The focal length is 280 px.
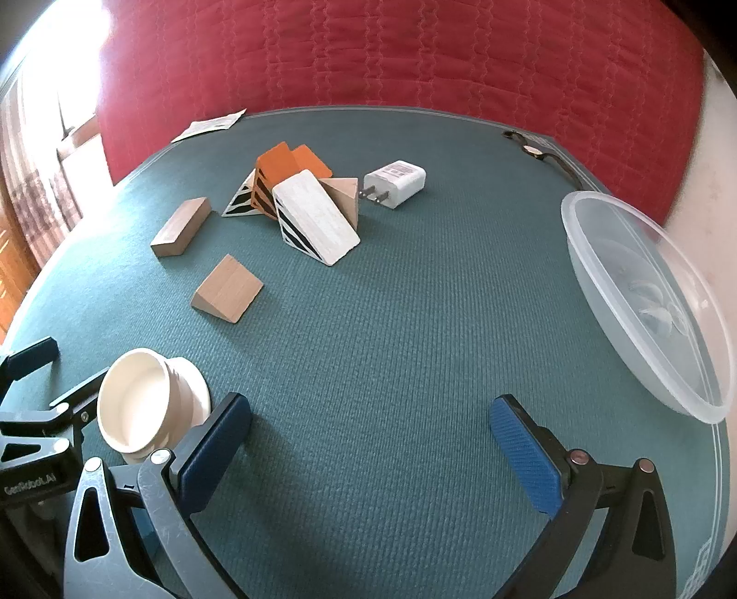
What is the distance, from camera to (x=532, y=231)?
193 millimetres

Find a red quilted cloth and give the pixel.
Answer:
[392,55]

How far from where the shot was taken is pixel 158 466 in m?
0.056

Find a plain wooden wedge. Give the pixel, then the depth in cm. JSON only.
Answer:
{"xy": [343, 194], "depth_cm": 16.2}

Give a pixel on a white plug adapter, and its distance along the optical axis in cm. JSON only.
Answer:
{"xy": [396, 182], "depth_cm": 18.6}

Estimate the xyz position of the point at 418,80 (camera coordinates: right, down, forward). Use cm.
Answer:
(9.2, -43.7, 39.8)

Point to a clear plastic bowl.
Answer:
[645, 286]

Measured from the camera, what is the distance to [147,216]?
0.700 feet

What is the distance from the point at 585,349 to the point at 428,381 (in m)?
0.098

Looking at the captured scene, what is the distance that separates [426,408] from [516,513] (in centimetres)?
6.2

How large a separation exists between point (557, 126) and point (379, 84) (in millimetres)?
376

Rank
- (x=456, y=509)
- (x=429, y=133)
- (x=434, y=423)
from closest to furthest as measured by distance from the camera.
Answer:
(x=456, y=509) → (x=434, y=423) → (x=429, y=133)

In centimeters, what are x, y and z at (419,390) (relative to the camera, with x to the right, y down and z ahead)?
(2.1, 3.3, 11.7)

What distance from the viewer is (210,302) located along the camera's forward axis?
12.9 centimetres

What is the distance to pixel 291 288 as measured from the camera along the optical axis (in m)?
0.152

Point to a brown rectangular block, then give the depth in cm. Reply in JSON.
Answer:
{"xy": [181, 227], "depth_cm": 17.1}

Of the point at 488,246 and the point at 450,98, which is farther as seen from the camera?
the point at 450,98

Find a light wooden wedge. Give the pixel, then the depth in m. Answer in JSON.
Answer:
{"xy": [228, 290], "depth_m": 0.137}

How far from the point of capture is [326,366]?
12.4 cm

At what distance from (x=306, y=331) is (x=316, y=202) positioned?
78 millimetres

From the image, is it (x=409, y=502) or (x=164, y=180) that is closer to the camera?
(x=409, y=502)

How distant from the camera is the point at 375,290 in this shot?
151 mm

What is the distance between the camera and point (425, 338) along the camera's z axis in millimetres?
133
